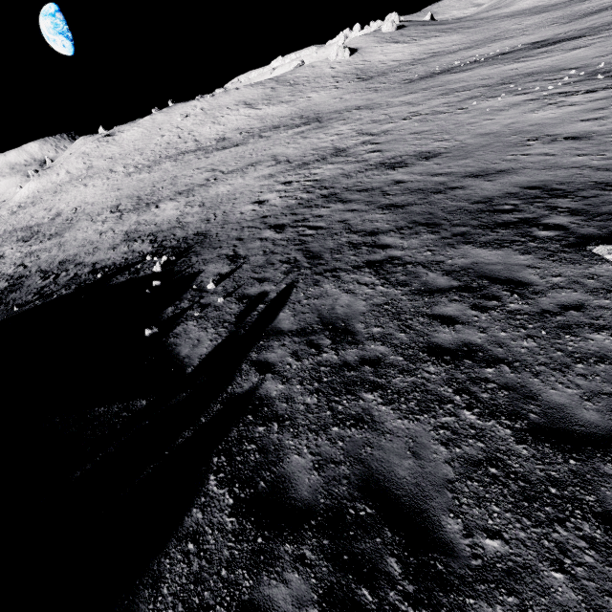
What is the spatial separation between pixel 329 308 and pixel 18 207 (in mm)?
69230

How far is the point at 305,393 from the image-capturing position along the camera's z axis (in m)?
5.85

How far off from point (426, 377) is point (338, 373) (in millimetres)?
1612

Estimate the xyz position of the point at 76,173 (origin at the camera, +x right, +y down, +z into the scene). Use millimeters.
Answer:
(-40584, -23372, 54000)

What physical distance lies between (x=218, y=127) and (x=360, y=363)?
52727 millimetres

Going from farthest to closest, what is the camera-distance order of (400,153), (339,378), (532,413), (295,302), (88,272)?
(400,153), (88,272), (295,302), (339,378), (532,413)

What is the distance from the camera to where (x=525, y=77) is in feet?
79.0

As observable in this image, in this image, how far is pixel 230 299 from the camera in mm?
9547

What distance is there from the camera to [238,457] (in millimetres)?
5027

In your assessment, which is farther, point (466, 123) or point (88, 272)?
point (466, 123)

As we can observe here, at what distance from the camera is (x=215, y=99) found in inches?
2263

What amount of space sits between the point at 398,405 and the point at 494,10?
115m

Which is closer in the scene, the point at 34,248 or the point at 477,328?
the point at 477,328

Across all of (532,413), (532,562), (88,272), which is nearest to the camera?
(532,562)

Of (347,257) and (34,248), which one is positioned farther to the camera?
(34,248)

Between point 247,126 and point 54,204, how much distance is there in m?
30.7

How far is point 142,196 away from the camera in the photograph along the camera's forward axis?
32250 millimetres

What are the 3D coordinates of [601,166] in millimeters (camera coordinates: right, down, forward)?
(10416, -4913, 10805)

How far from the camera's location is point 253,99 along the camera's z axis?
176 feet

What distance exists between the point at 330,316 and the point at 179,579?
548cm

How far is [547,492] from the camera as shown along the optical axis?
3701 mm

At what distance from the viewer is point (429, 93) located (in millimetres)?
29500

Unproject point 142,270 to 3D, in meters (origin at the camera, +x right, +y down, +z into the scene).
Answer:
(-7.63, -1.68, 14.32)
